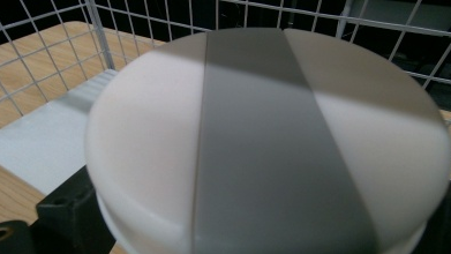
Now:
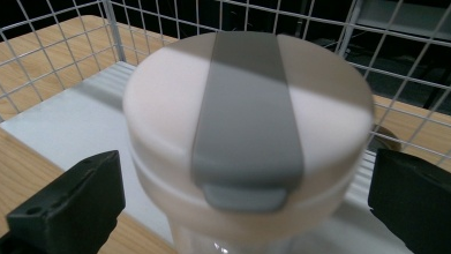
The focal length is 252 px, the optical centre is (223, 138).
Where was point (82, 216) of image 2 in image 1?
on the gripper
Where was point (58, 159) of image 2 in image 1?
[38, 182]
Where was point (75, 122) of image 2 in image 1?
[59, 139]
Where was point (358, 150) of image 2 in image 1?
[438, 198]
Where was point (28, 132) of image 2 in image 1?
[5, 152]
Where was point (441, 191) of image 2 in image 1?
out of view
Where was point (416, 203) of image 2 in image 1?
out of view
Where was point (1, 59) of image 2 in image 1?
out of view
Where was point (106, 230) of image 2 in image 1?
on the gripper
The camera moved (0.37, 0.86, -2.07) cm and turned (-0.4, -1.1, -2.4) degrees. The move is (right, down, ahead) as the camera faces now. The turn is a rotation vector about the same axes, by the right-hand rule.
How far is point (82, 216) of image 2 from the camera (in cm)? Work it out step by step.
Match in image 1: it moves with the camera, so can't triangulate
Estimated depth: about 6.2 cm
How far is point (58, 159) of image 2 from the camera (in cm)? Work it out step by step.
Match in image 1: (38, 182)
Lens distortion: small
With the camera's turn undone = (38, 182) rotated by (0.4, 1.1, 2.4) degrees = (44, 172)
Disparity in x = 44 - 58 = -14 px
Pixels from centre = 44 - 223 = -179 px
Depth = (focal length * move right - pixels from centre * move ahead) / disparity = (252 * 0.37 - (-179) * (-2.07)) / (-14) = (93.24 - 370.53) / (-14) = -277.29 / (-14) = 19.8 cm
